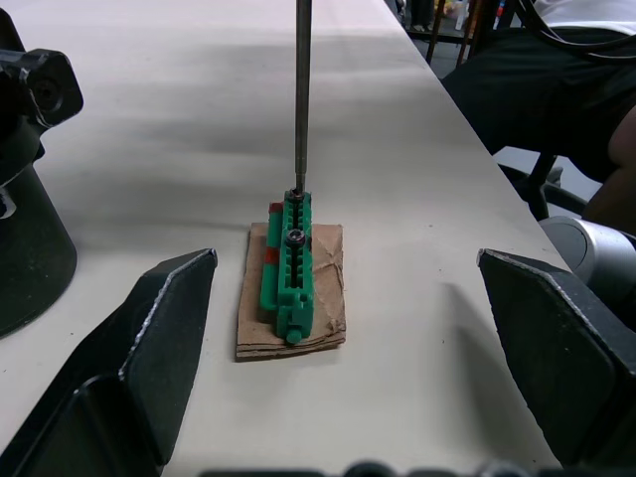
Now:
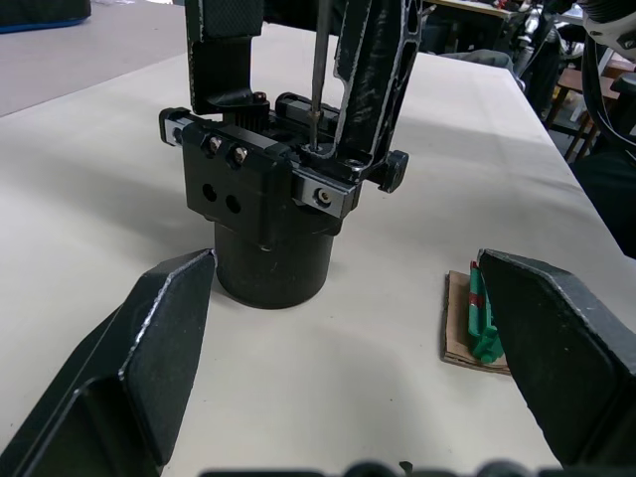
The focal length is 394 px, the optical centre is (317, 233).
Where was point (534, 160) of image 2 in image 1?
[386, 61]
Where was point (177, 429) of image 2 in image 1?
on the gripper
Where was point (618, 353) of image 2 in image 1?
on the gripper
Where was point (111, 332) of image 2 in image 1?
on the gripper
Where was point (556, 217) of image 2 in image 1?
[408, 120]
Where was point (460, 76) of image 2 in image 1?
out of view
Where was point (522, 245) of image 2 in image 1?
[364, 164]
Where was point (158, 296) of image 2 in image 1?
on the gripper
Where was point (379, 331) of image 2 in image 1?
hidden
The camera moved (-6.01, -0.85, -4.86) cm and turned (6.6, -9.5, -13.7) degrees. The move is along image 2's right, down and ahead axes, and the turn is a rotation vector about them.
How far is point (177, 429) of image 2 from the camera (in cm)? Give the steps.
Same point in image 1: it moves with the camera, so can't triangulate
Estimated depth ≈ 7.6 cm
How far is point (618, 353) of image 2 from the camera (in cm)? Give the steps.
Same point in image 1: it moves with the camera, so can't triangulate
Estimated depth ≈ 5.9 cm
